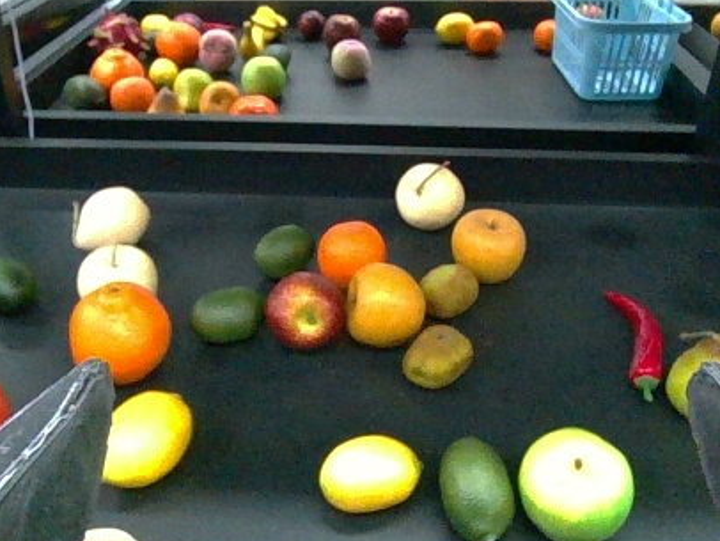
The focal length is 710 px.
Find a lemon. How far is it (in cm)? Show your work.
Position in the image: (369, 472)
Edge pixels: (318, 474), (421, 474)
Size in the image = 421 - 318 = 103 px
Real size ≈ 8.1 cm
Depth = focal length × real size / size in the image = 710 × 8.1 / 103 = 55.8 cm
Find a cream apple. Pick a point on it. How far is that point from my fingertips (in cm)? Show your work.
Where the fingertips would meet: pixel (392, 387), depth ≈ 10.0 cm
Cream apple: pixel (430, 196), depth ≈ 89.9 cm
Forward = object depth - fingertip depth = 89.9 - 10.0 = 79.9 cm
Right of the fingertips ≈ 11.0 cm
Down from the fingertips ≈ -6.4 cm
Total distance = √(forward² + right² + down²) = √(79.9² + 11.0² + (-6.4)²) = 80.9 cm
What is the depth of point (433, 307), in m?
0.755
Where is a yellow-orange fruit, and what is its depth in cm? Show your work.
Position in the image: (148, 437)
Edge pixels: (142, 486), (157, 390)
Size in the image = √((157 - 142)² + (486 - 390)²) = 97 px
Real size ≈ 7.9 cm
Depth = focal length × real size / size in the image = 710 × 7.9 / 97 = 57.8 cm
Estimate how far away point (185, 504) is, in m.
0.566
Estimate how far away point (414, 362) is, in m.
0.665
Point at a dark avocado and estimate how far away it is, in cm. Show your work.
Position in the image: (477, 488)
Edge pixels: (452, 444), (499, 539)
Size in the image = √((499 - 452)² + (539 - 444)²) = 106 px
Real size ≈ 7.7 cm
Depth = focal length × real size / size in the image = 710 × 7.7 / 106 = 51.6 cm
